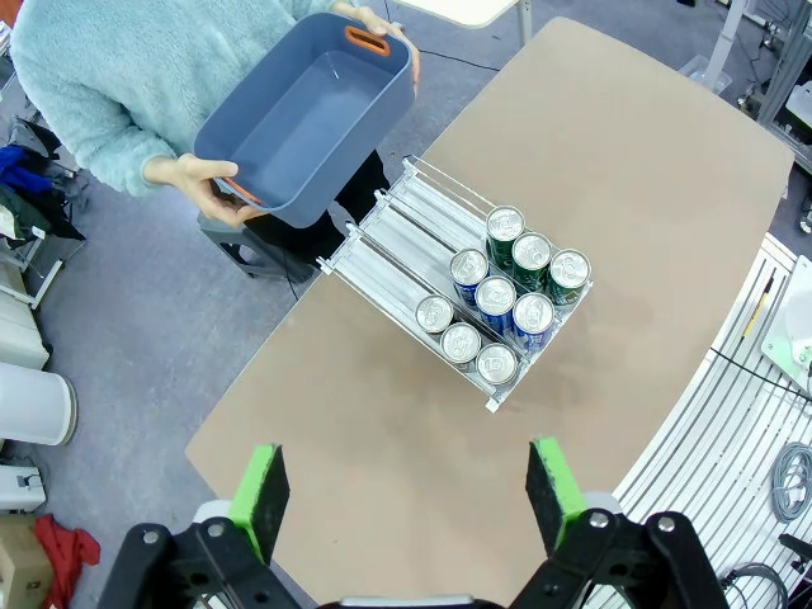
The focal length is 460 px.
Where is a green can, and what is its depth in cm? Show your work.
Position in the image: (530, 248)
Endpoints: (513, 261), (548, 261)
Apparent size = 548 - 513 = 35 px
True size ≈ 4.6 cm
Distance = focal length · true size / apparent size = 460 · 4.6 / 35 = 60.5 cm
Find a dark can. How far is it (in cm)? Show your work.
Position in the image: (470, 263)
Endpoints: (449, 268), (481, 281)
Apparent size = √((481 - 449)² + (281 - 268)²) = 35 px
True size ≈ 4.5 cm
Distance = focal length · true size / apparent size = 460 · 4.5 / 35 = 59.1 cm
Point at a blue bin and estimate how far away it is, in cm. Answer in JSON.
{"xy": [322, 98], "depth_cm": 62.0}
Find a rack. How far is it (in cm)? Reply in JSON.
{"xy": [393, 259], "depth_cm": 75.9}
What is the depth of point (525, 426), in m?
0.647
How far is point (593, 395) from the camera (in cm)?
63.5
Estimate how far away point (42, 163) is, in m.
1.821
